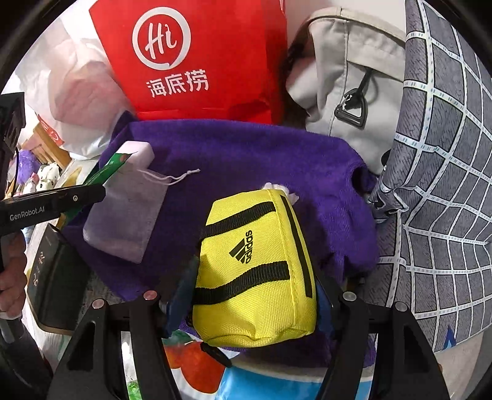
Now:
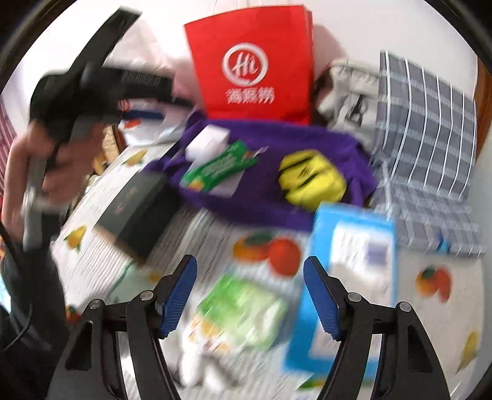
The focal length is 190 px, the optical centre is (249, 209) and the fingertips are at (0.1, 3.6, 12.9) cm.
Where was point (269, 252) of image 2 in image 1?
[184, 359]
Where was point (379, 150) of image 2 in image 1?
[398, 185]
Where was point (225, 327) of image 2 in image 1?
out of view
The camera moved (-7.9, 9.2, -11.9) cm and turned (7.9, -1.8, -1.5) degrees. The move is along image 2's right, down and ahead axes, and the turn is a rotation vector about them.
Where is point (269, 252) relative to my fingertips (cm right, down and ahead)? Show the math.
In image 1: (184, 359)
Lens distortion: too large to triangulate
Depth ≈ 21.8 cm
Right of the camera ≈ 2.3 cm
Down from the camera ≈ 5.1 cm
Offset = (right, down, depth) - fingertips = (2.3, 5.1, 21.8) - (0.1, 3.6, 12.9) = (2.2, 1.5, 8.9) cm
Between the fingers? no
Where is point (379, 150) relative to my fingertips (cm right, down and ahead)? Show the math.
In image 1: (398, 185)
Lens distortion: too large to triangulate
Depth ≈ 23.2 cm
Right of the camera ≈ 19.9 cm
Down from the camera ≈ -9.0 cm
Offset = (right, down, depth) - fingertips = (19.9, -9.0, 23.2) - (0.1, 3.6, 12.9) = (19.8, -12.6, 10.3) cm
Between the fingers? no
